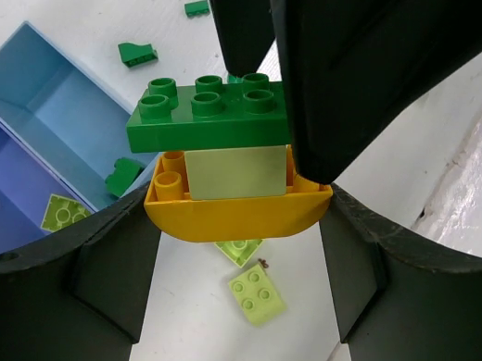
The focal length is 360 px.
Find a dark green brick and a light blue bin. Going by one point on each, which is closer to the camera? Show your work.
Dark green brick: at (123, 175), depth ≈ 30.8 cm
Light blue bin: at (48, 99), depth ≈ 35.7 cm
Depths: 30.8 < 35.7
Answer: dark green brick
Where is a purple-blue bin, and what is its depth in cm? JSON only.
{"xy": [1, 191], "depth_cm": 34.6}
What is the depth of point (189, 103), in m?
0.12
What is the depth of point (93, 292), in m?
0.09
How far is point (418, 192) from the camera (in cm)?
32.3
